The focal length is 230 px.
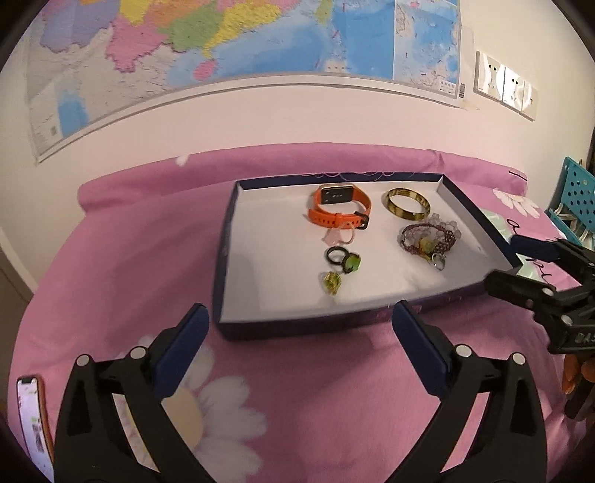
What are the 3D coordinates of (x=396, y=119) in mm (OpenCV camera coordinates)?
(157, -196, 310)

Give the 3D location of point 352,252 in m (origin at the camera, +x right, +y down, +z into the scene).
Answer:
(0.051, 0.012, 0.216)

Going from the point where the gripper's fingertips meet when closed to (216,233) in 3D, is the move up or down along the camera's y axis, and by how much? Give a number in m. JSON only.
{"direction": "up", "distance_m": 0.041}

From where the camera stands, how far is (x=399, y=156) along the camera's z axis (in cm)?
33.3

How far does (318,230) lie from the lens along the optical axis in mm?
237

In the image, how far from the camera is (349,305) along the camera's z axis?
17.4 centimetres

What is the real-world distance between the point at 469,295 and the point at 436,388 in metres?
0.146

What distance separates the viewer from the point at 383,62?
0.247 meters

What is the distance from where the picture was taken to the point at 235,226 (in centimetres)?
23.8

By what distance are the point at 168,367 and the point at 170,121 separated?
356 mm

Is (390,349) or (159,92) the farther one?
(159,92)

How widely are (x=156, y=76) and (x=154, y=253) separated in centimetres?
27.0

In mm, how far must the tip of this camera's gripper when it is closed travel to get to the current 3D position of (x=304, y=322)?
19

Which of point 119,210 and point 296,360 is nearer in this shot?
point 296,360

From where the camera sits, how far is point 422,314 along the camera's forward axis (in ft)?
0.534

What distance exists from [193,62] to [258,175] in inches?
8.31

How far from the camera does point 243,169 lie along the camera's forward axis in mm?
328

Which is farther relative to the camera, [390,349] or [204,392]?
[390,349]

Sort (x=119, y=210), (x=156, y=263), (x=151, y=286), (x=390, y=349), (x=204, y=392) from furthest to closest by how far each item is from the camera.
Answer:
(x=119, y=210), (x=156, y=263), (x=151, y=286), (x=390, y=349), (x=204, y=392)

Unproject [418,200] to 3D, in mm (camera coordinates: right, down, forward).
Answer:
(163, -54, 280)

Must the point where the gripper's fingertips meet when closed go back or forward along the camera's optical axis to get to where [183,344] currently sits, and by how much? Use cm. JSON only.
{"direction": "back", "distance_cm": 5.2}

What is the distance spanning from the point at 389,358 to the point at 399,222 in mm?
161

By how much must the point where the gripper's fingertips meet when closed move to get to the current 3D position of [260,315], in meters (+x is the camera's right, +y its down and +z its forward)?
(-0.030, 0.023, 0.035)

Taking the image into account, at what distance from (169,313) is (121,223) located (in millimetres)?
195

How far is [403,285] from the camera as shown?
7.30 inches

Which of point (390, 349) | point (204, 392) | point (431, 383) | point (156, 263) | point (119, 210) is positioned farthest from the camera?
point (119, 210)

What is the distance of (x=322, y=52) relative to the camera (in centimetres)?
24.0
